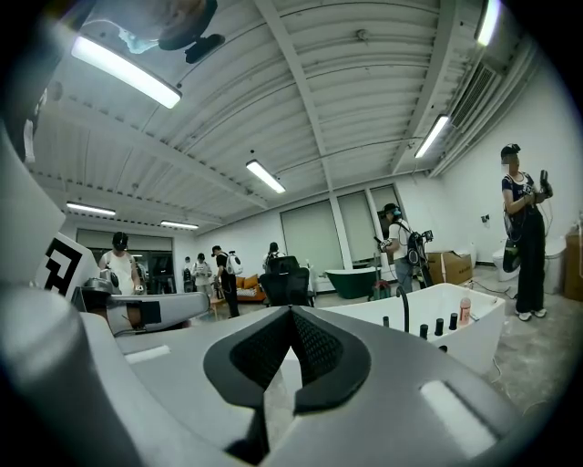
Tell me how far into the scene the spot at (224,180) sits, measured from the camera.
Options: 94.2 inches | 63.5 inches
94.2 inches

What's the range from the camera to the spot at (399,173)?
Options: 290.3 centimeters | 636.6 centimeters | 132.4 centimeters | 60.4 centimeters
290.3 centimeters

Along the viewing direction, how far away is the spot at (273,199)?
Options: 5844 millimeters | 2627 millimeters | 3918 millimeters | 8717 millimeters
3918 millimeters

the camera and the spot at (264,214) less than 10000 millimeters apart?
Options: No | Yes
Yes

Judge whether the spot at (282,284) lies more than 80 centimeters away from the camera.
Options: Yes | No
Yes

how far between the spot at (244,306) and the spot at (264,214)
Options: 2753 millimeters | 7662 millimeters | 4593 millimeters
2753 millimeters

